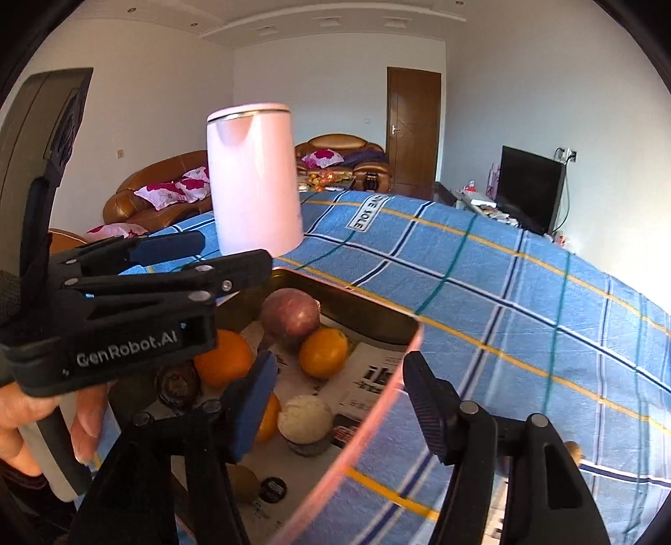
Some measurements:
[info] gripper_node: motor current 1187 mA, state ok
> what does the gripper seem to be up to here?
handling fruit in a tray
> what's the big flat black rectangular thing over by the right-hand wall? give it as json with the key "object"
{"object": "tv"}
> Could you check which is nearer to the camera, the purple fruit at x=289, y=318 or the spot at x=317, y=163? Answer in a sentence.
The purple fruit at x=289, y=318 sits closer.
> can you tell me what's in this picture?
a hand-held black gripper is over a tray of round fruit-like items on a table with a blue checked cloth, in a living room with brown sofas and a tv.
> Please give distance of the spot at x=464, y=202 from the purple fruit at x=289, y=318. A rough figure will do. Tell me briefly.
roughly 222 centimetres
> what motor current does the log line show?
1187 mA
